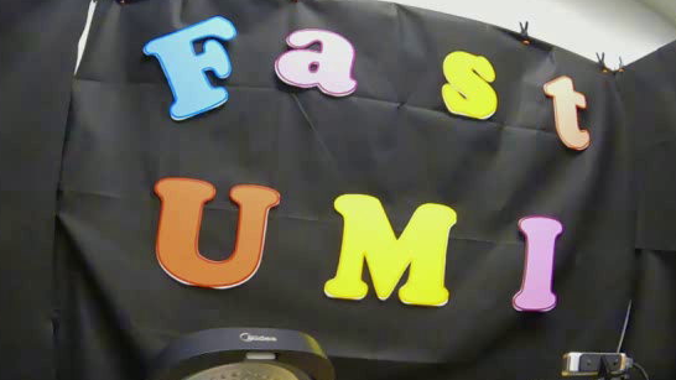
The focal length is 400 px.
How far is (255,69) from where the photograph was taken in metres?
1.043

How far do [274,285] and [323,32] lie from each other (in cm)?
81.6

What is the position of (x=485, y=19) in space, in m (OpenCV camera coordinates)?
(0.569, -0.667, 1.204)

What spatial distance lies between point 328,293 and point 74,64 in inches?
39.51

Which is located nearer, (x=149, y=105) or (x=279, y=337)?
(x=279, y=337)

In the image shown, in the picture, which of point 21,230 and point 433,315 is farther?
point 433,315

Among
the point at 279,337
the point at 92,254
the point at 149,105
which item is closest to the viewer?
the point at 279,337

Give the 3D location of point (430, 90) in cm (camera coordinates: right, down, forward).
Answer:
(28.3, -32.1, 110.3)

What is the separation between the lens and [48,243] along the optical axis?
798mm

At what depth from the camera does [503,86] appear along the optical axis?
112.3 cm

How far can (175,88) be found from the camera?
99.4cm

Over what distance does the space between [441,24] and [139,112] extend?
966 millimetres

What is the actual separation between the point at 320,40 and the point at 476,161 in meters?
0.572

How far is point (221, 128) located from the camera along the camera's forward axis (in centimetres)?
100.5

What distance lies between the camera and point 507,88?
112.0 cm

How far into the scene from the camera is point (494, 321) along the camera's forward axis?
3.195 ft

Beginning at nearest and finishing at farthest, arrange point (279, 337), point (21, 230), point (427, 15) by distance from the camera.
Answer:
point (279, 337)
point (21, 230)
point (427, 15)

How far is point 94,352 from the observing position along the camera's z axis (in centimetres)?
80.2

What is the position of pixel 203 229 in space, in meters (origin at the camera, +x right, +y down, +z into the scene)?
(-0.333, 0.111, 0.939)

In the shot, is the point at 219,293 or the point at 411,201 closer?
the point at 219,293

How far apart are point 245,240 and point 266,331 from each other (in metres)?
0.605

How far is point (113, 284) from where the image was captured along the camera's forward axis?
0.841 metres

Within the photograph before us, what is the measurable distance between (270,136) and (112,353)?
2.564ft
